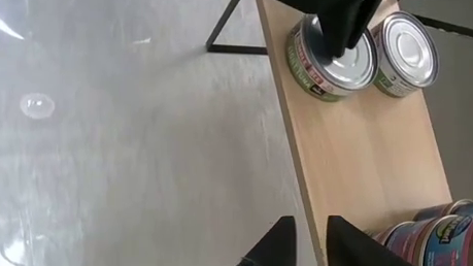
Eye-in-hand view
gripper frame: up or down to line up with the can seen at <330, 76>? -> up
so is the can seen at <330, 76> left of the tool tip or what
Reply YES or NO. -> NO.
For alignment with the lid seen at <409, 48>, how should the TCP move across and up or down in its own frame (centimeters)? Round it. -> right by 12, up by 6
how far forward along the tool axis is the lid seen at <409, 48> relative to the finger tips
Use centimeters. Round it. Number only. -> 28
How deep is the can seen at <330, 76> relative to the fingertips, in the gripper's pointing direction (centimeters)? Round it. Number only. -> 21
